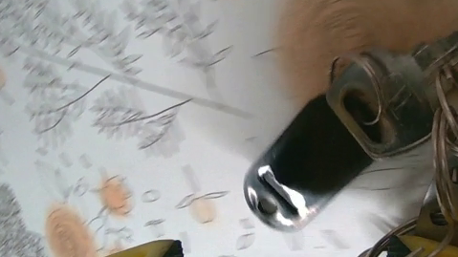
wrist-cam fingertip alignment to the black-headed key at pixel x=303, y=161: Right: 0.5 centimeters; up: 1.6 centimeters.
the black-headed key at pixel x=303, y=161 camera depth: 10.4 centimeters.
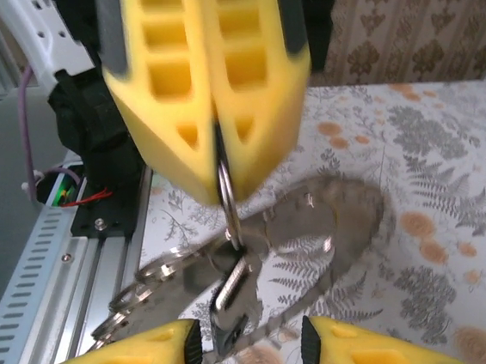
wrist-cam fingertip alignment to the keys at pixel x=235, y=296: Left: 0.5 centimeters; up: 0.8 centimeters.
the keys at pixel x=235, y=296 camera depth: 9.5 centimeters.
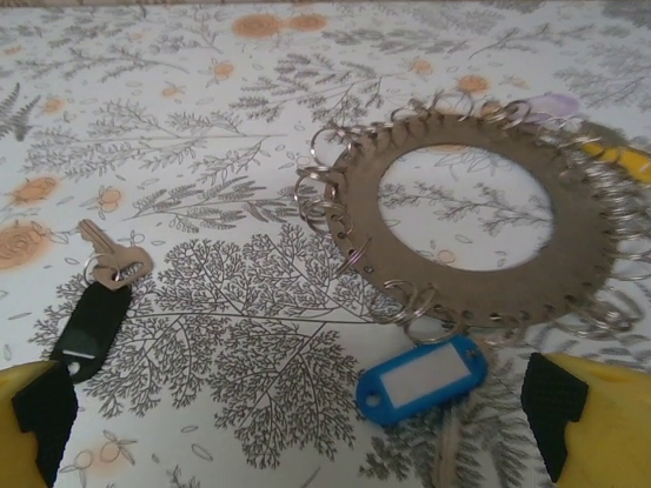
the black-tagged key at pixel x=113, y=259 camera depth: 21.9 centimeters.
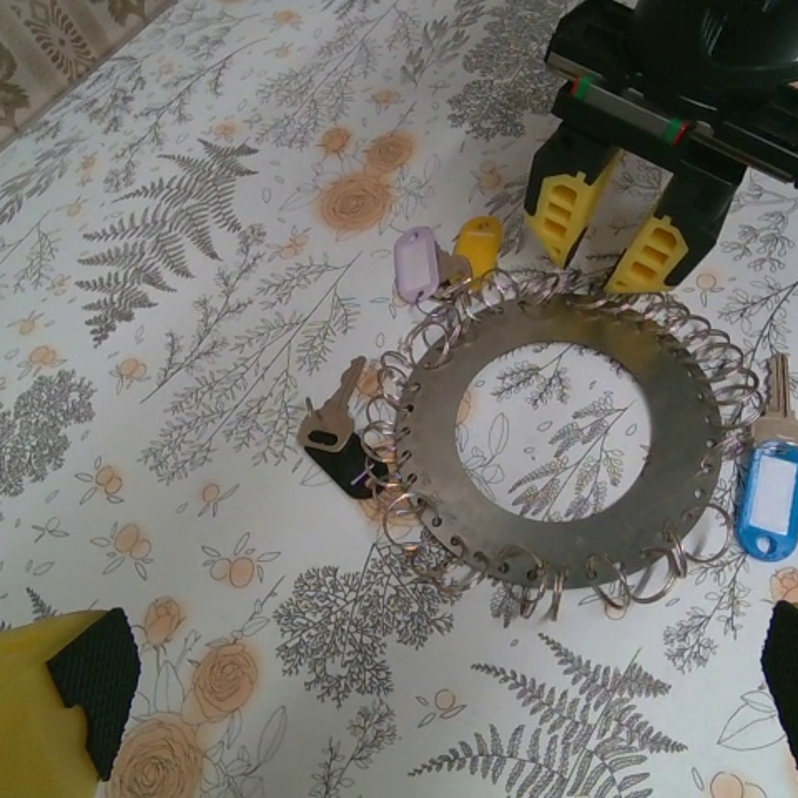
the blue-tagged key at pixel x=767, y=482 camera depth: 25.6 centimeters.
